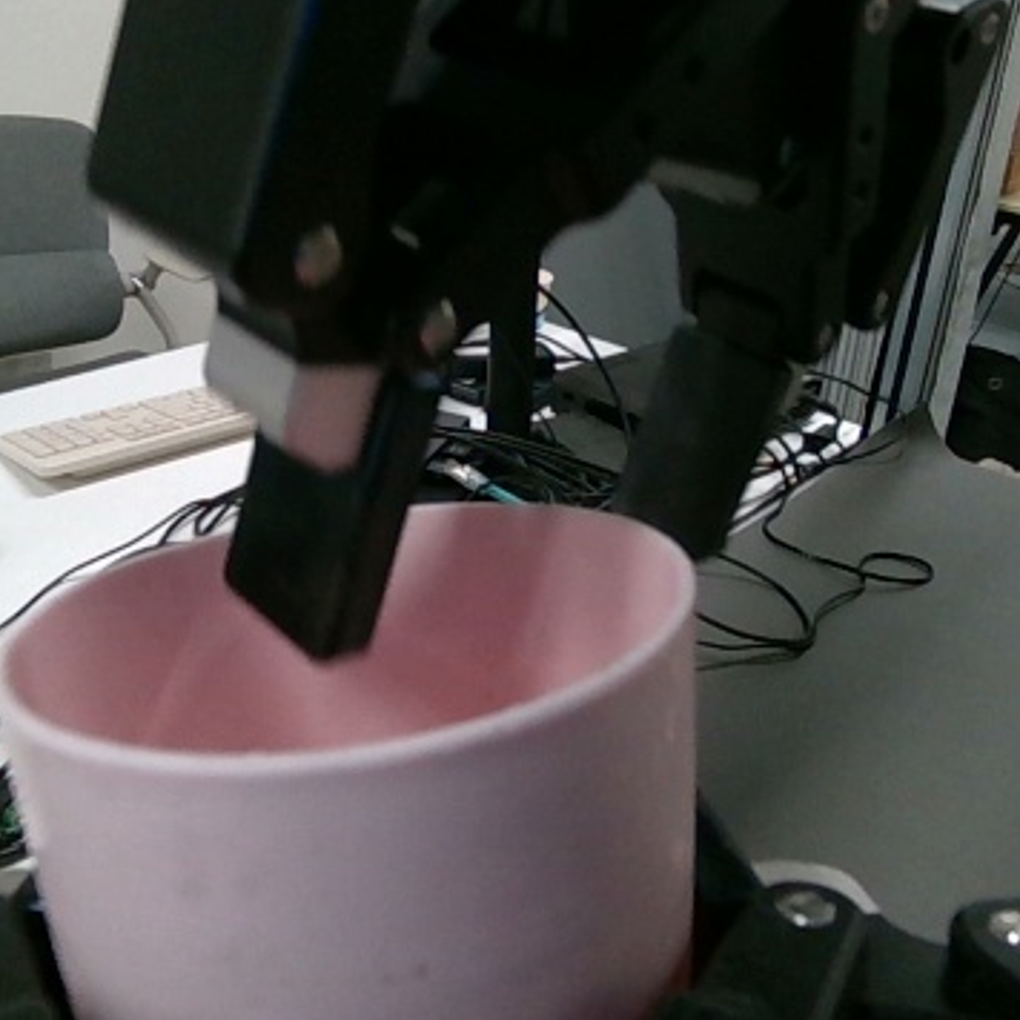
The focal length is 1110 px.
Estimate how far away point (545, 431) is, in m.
1.077
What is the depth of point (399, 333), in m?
0.126
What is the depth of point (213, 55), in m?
0.113
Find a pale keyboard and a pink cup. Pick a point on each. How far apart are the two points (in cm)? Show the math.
Pale keyboard: pixel (167, 425), depth: about 111.5 cm
Pink cup: pixel (391, 869), depth: about 8.8 cm
Difference across the image: about 31.3 cm
Depth difference = 111.5 - 8.8 = 102.7 cm
Total distance = sqrt(difference across the image^2 + depth difference^2) = sqrt(31.3^2 + 102.7^2) = 107.4 cm
